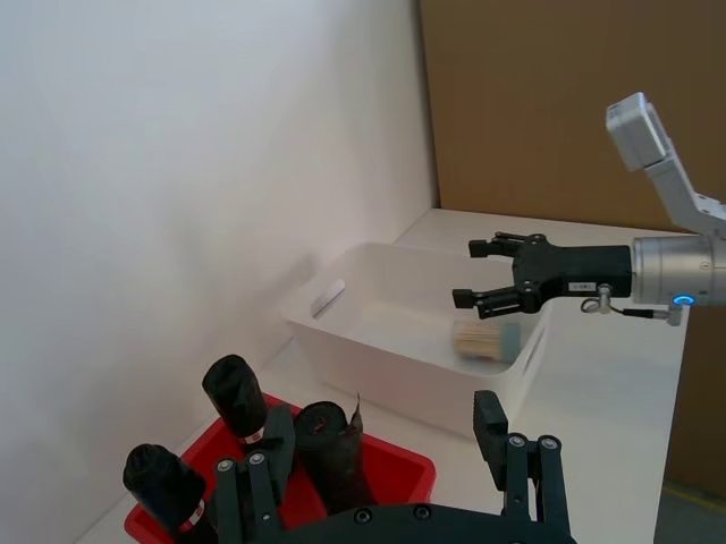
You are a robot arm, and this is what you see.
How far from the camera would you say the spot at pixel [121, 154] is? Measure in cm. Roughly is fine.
~45 centimeters
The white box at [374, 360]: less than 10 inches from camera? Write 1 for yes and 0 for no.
0
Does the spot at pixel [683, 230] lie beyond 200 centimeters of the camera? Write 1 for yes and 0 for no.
0
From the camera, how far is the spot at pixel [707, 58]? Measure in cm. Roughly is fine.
~60 centimeters
